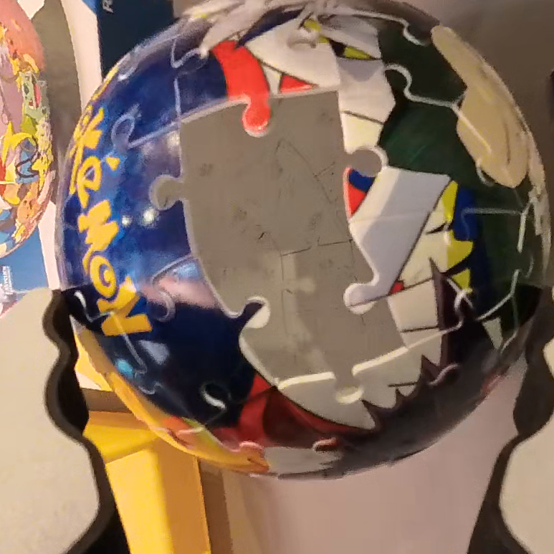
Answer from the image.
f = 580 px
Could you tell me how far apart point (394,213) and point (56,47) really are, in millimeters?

Around 177mm.

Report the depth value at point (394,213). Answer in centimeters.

Around 10.4cm.

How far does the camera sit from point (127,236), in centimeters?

Around 11.2cm.

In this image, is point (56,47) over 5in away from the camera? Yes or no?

Yes.

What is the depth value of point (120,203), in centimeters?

Around 11.3cm.

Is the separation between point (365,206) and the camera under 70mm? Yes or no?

No.

